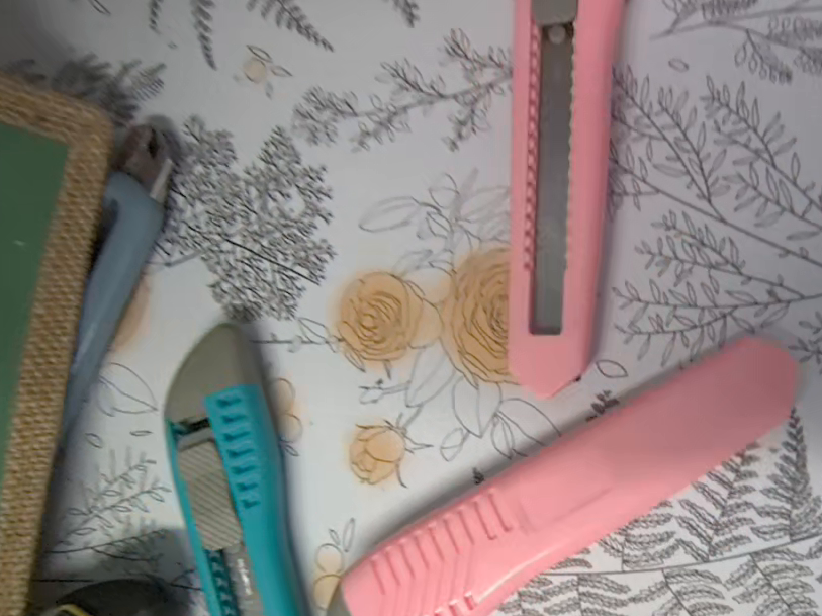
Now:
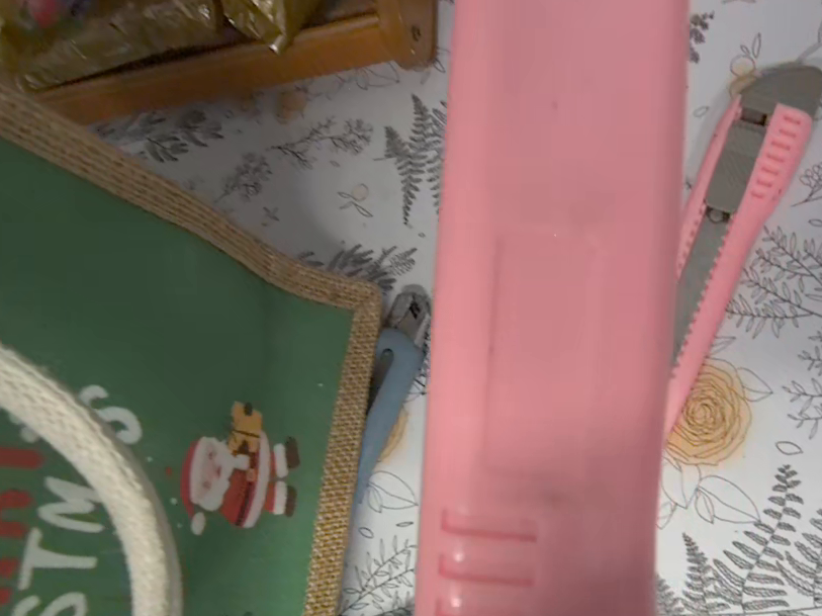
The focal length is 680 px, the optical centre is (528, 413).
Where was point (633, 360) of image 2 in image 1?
moved
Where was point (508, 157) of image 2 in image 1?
moved
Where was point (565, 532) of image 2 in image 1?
moved
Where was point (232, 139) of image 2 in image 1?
out of view
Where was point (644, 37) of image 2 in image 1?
out of view
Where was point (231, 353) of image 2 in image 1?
out of view
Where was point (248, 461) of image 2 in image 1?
out of view
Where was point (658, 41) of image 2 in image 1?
out of view
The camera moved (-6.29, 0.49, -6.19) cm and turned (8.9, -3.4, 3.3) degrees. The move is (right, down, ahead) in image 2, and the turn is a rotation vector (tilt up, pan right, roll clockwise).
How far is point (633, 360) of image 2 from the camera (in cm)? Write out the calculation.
In image 1: it moved, so can't triangulate
Estimated depth ≈ 7.8 cm
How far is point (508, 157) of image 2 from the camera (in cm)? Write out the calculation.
In image 1: it moved, so can't triangulate
Estimated depth ≈ 7.9 cm
